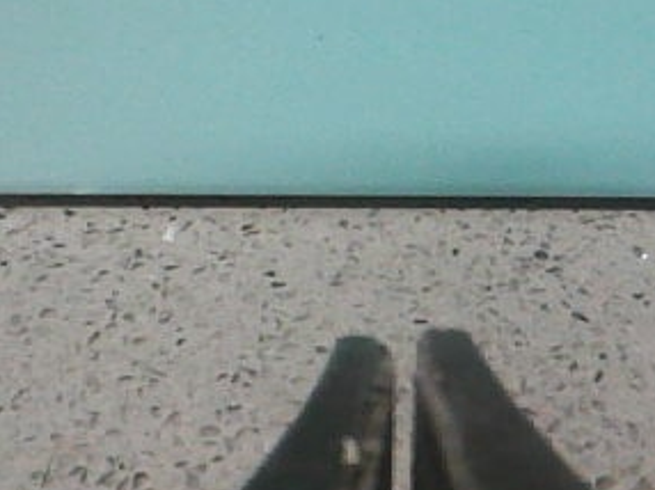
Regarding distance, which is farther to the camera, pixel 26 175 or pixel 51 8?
pixel 26 175

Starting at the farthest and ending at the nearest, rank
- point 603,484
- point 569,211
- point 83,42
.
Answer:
point 569,211 > point 83,42 > point 603,484

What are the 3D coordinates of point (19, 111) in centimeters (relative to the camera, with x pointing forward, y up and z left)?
(20.1, 2.4, 5.4)

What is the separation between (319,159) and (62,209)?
0.051m

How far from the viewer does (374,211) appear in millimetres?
213

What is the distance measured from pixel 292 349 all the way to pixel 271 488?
0.347 ft

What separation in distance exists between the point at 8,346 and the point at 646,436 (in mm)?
103

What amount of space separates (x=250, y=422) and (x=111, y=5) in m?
0.070

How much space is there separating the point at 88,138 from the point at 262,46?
39 mm

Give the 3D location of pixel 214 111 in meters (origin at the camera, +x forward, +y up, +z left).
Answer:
(0.198, 0.024, 0.020)

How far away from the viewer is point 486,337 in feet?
0.614

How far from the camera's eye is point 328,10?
0.595 ft

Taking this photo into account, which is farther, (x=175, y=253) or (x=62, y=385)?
(x=175, y=253)

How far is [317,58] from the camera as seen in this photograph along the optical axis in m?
0.188

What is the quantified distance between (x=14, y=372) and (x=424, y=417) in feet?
0.352

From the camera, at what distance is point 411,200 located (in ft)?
0.702

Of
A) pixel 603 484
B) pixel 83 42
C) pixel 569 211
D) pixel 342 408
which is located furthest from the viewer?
pixel 569 211

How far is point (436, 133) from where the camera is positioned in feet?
0.651

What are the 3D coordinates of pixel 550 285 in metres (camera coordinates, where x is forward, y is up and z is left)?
(0.196, -0.007, -0.039)

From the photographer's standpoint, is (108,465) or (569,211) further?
(569,211)

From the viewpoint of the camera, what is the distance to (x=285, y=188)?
0.210 metres

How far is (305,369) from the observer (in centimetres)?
18.4

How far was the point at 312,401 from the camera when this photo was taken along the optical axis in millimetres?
97
